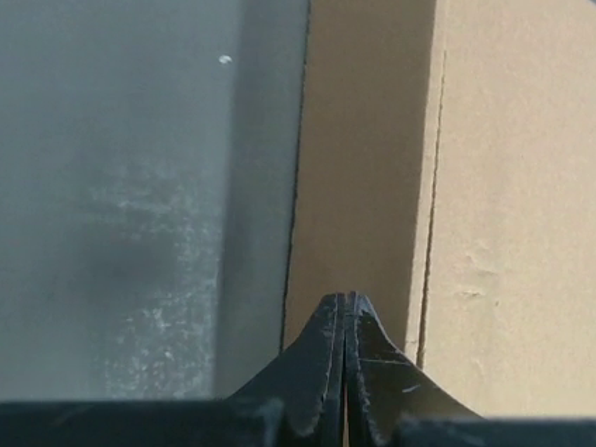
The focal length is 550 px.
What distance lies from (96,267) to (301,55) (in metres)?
0.10

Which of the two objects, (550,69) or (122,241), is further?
(550,69)

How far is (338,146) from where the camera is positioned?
18.6 cm

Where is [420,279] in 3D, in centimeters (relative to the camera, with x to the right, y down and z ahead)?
(3.6, 1.6, 15.9)

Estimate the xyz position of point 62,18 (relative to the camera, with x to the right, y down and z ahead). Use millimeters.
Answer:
(-63, -55, 153)

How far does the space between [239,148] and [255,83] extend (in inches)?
0.91

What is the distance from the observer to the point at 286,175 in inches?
7.94

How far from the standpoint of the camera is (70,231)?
15.9cm

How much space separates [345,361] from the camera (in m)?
0.10

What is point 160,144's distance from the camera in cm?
17.3

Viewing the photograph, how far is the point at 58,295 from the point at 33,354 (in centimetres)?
1.7

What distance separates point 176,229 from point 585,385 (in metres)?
0.18

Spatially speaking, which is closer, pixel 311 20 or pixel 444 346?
pixel 444 346

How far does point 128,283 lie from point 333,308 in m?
0.07

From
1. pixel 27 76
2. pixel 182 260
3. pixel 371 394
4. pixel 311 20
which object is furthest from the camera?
pixel 311 20

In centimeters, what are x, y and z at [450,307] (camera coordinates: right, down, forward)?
(4.7, 2.6, 16.7)

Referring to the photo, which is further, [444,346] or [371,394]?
[444,346]

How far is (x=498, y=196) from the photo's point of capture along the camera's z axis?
7.05 inches

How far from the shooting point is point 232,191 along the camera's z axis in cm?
18.9

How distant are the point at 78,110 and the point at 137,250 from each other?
0.143 feet

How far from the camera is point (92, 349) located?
0.16 m

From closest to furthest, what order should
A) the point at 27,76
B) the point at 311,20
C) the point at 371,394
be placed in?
the point at 371,394 < the point at 27,76 < the point at 311,20

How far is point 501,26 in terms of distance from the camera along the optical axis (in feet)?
0.57
